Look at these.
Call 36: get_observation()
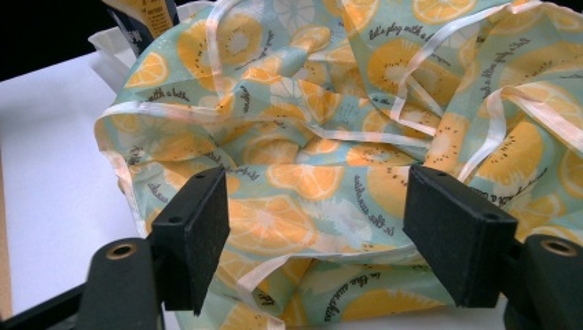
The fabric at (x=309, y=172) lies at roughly 0.178 meters from the camera.
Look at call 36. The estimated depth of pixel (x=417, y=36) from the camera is 0.183 meters.
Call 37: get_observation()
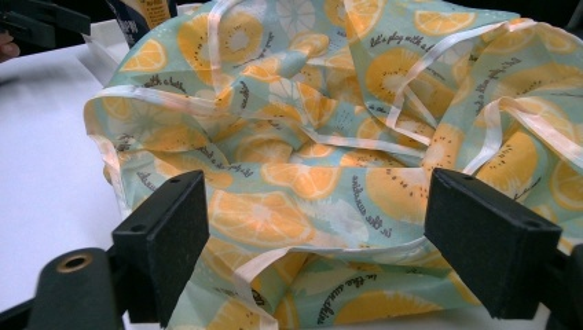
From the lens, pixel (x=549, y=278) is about 0.062 meters away.
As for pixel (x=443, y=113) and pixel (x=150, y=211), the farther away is pixel (x=443, y=113).
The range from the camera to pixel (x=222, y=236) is 0.116 meters.
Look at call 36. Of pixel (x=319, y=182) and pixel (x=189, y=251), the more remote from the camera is pixel (x=319, y=182).
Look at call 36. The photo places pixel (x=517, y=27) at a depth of 0.165 meters.
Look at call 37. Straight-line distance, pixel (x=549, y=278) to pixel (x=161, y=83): 0.197 meters.
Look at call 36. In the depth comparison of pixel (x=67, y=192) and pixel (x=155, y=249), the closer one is pixel (x=155, y=249).
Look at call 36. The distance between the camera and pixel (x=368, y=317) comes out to 0.140 meters.
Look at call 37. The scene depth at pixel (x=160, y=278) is 0.066 meters.
